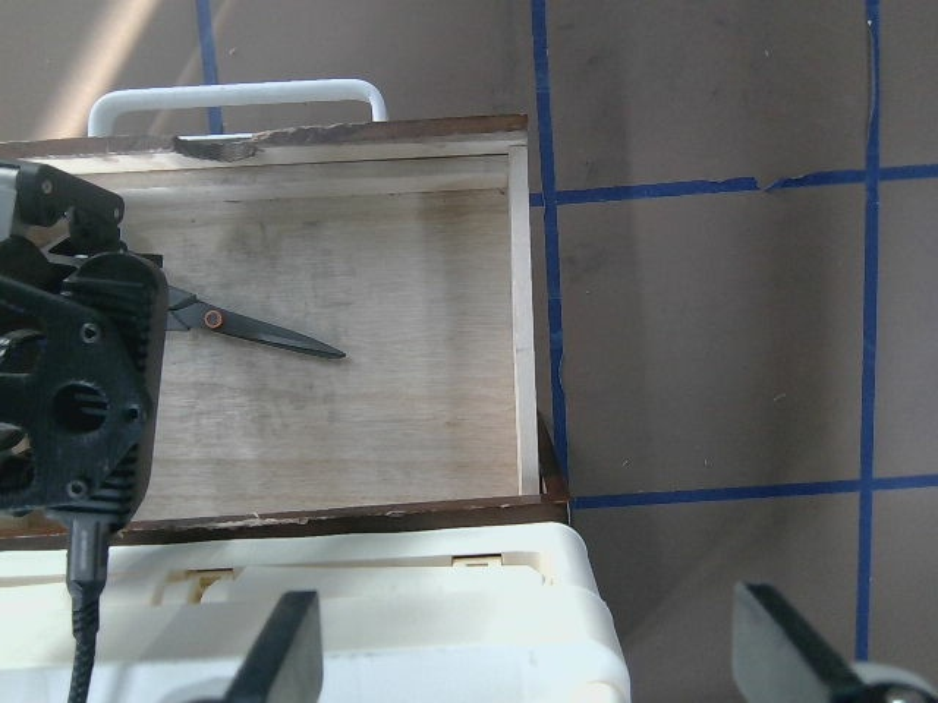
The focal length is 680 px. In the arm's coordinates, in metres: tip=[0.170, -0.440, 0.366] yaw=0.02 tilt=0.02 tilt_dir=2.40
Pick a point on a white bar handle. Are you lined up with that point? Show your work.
White bar handle: pixel (115, 103)
Going straight down, the gripper lands at: (503, 416)
Offset right in the picture ≈ -0.206 m
Offset up in the picture ≈ 0.179 m
Picture right, in the arm's axes = (cos(yaw), sin(yaw)) = (cos(0.02), sin(0.02)) = (1.000, 0.020)
Picture up, in the arm's axes = (-sin(yaw), cos(yaw)) = (-0.020, 1.000)
Move = offset right × picture right + offset up × picture up = -0.206 × (1.000, 0.020) + 0.179 × (-0.020, 1.000) = (-0.210, 0.175) m
Goal = tip + move = (0.170, -0.440) + (-0.210, 0.175) = (-0.040, -0.265) m
Distance to move = √((-0.210)² + 0.175²) = 0.273 m
Lined up (within 0.02 m)? 0.273 ≥ 0.02, so no
